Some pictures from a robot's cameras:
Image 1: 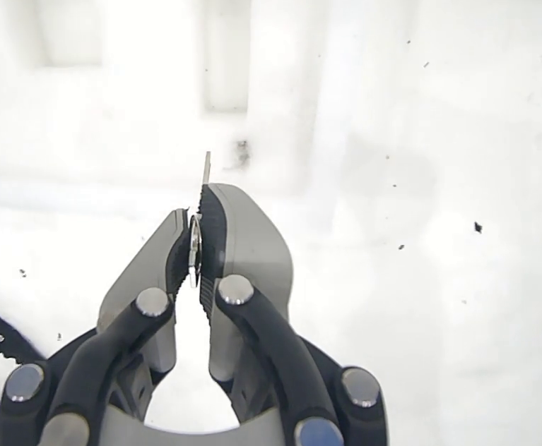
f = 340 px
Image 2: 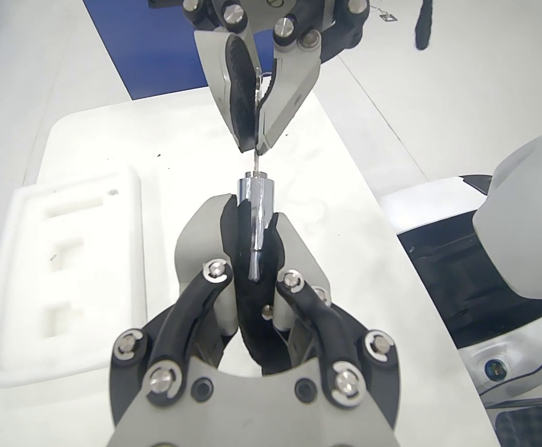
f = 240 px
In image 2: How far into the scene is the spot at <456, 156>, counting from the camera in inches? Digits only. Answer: 52.1
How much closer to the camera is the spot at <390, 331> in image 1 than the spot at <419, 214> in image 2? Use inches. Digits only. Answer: 16.8
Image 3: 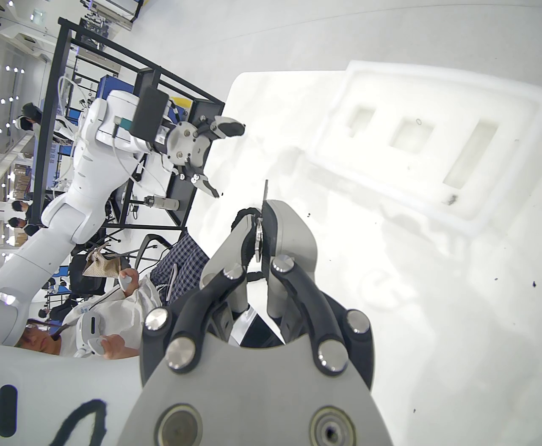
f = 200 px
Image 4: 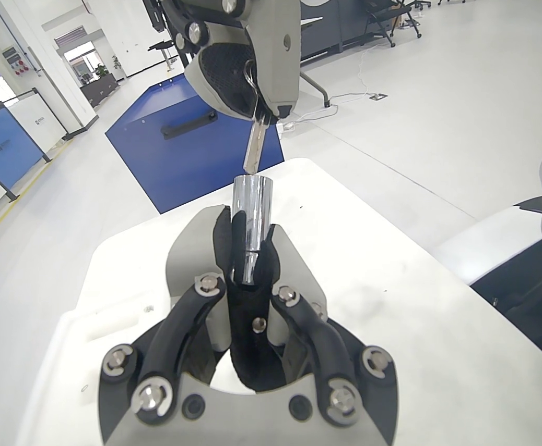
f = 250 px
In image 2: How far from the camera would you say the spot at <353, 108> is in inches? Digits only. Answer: 57.4
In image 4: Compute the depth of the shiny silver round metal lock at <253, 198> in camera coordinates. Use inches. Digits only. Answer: 4.9
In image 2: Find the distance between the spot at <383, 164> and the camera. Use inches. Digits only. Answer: 50.2
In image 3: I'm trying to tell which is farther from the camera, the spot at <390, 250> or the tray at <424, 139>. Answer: spot at <390, 250>
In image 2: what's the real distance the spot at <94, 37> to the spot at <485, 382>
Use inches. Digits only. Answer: 115.8
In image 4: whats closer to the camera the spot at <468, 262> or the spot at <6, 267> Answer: spot at <468, 262>
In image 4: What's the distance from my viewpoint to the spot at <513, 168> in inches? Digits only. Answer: 52.4
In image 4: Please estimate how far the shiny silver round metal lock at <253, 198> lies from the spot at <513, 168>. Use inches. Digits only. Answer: 70.1
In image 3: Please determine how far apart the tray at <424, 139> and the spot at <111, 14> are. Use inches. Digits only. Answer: 225.4
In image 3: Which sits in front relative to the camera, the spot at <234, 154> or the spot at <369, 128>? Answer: spot at <369, 128>
